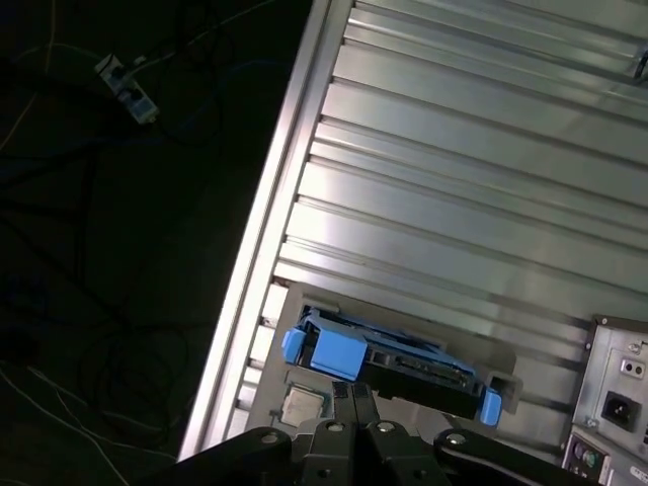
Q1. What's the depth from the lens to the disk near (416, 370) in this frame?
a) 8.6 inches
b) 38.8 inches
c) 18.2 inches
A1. a) 8.6 inches

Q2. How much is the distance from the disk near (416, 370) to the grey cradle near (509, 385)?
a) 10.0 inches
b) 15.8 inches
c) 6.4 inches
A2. c) 6.4 inches

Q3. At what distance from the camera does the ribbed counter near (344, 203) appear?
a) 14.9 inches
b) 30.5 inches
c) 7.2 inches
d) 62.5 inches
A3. a) 14.9 inches

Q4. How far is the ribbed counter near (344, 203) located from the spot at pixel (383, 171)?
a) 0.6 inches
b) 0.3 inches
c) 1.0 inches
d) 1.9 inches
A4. d) 1.9 inches

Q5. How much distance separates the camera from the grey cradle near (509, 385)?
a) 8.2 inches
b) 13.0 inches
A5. b) 13.0 inches

